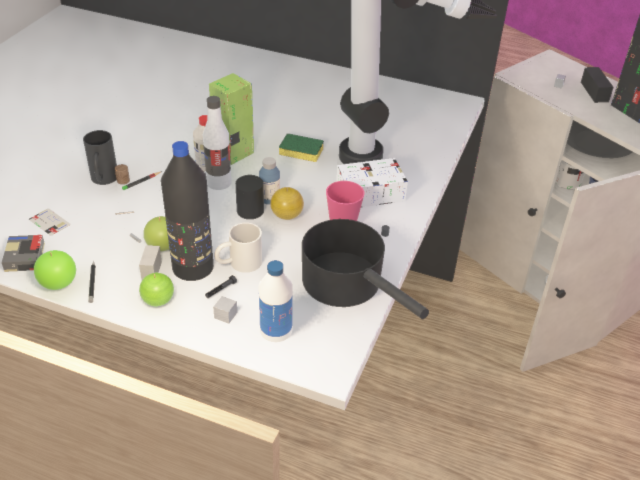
Q: What is the Euclidean distance between the bottle at (187, 215) and the cup at (344, 195)?
A: 0.41 m
Q: What is the Euclidean distance between the box at (22, 252) and the point at (267, 322)?
A: 0.56 m
Q: What is the Euclidean distance between the point at (293, 420) and the cube at (225, 309)?
A: 0.83 m
Q: What is the Euclidean distance between the point at (224, 177) and the point at (6, 126)?
A: 0.64 m
Q: What is the Euclidean distance between the point at (364, 54) and the point at (439, 226)?
A: 0.94 m
